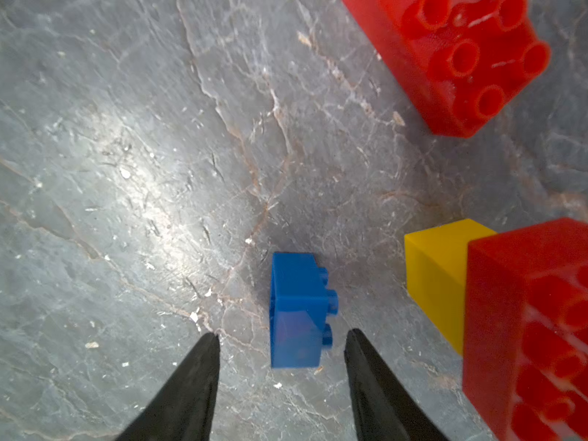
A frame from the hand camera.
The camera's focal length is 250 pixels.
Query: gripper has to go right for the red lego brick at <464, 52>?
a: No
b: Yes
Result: b
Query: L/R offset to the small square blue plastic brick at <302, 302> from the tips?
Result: right: 7 millimeters
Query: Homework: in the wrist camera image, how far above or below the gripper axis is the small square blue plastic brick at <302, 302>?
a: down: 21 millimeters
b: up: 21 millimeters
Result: b
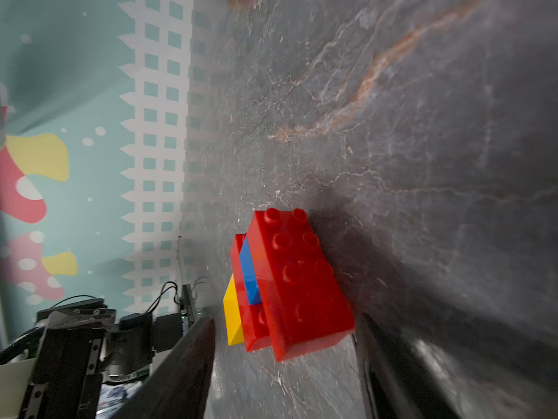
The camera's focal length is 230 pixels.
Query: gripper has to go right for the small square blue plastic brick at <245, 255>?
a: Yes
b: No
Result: b
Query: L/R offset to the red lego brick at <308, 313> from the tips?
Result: right: 9 millimeters
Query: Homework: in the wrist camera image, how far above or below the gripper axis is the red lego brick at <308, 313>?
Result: up: 8 millimeters
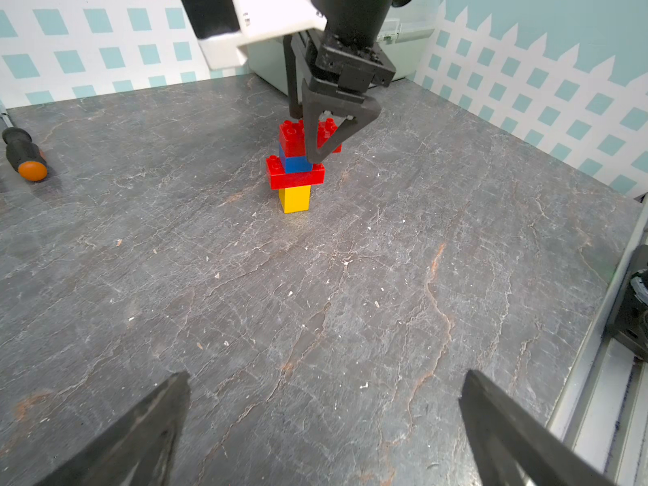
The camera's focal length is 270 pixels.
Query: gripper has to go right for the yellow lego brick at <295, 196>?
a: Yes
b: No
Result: b
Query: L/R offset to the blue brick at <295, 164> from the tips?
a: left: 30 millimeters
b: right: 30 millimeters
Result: a
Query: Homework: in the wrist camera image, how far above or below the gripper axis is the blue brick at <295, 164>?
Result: up: 19 millimeters
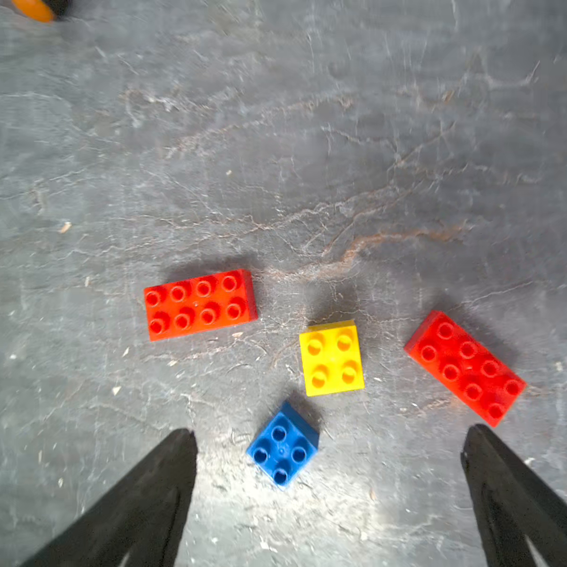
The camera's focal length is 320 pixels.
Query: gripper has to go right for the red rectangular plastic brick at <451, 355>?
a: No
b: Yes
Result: b
